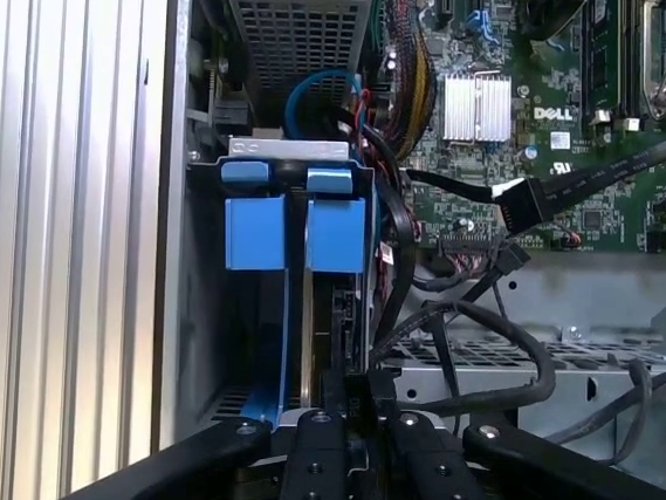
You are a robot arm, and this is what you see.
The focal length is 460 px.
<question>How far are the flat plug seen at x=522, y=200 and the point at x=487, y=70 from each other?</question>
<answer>Around 20.6cm, point to point.</answer>
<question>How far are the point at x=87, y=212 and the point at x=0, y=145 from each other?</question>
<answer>Around 7.8cm, point to point.</answer>
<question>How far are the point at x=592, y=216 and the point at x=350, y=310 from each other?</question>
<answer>Around 22.2cm, point to point.</answer>
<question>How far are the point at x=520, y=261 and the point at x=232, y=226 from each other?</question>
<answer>Around 18.9cm, point to point.</answer>
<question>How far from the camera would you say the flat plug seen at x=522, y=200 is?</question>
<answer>That's 13.8cm.</answer>
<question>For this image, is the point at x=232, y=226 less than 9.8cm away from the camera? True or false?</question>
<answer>false</answer>
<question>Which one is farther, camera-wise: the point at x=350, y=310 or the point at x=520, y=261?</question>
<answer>Looks like the point at x=520, y=261.</answer>
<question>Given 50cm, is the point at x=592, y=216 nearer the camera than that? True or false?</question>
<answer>true</answer>
